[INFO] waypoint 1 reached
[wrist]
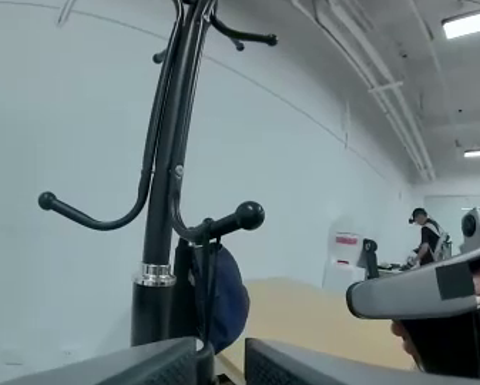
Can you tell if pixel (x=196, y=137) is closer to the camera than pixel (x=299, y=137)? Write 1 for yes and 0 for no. 1
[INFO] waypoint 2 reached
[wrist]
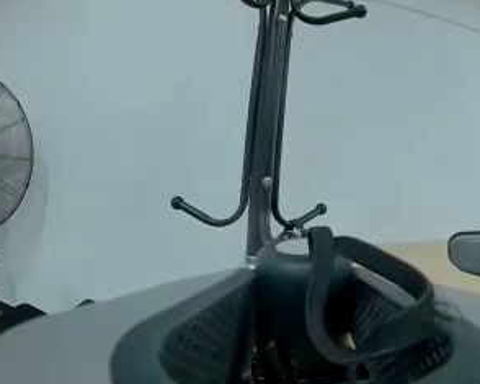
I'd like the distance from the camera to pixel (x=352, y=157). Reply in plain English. Pixel (x=352, y=157) appears at a camera distance of 127 cm.
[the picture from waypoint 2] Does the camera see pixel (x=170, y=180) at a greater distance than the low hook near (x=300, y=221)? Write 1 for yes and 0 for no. 1
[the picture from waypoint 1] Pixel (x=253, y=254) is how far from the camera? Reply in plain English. Pixel (x=253, y=254) sits 157 cm from the camera.
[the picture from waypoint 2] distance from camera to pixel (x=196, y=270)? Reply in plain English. In camera coordinates, pixel (x=196, y=270) has a depth of 138 cm.
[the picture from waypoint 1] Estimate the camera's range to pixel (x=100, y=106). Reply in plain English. The picture puts pixel (x=100, y=106) at a depth of 102 cm.
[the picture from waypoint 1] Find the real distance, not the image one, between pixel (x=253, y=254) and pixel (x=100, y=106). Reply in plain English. Between pixel (x=253, y=254) and pixel (x=100, y=106), the distance is 139 cm.
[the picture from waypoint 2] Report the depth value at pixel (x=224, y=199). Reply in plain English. The estimated depth of pixel (x=224, y=199) from the camera is 133 cm.
